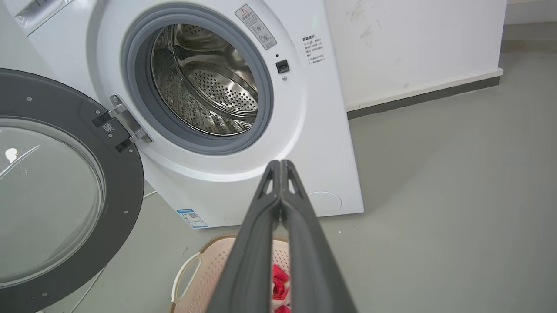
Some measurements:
**Question:** What is the depth separation between the spot at pixel (169, 142) and the spot at pixel (398, 98), the farther of the two, in centimeters? Number only.
**Answer:** 38.2

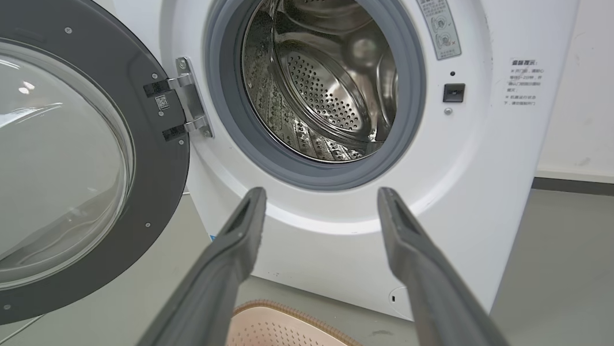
**Question:** What is the depth separation between the spot at pixel (19, 307) and the spot at pixel (523, 282), the farther of the two, in centimeters? Number only.
**Answer:** 22.8

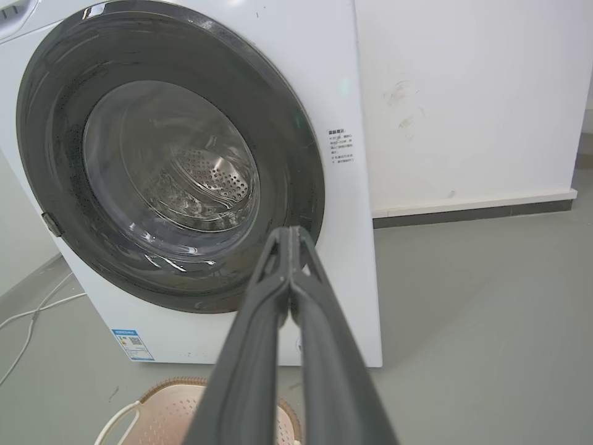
**Question:** What is the depth separation between the spot at pixel (306, 127) and the spot at pixel (501, 264), the farther of the two, in centimeters? Number only.
**Answer:** 49.7

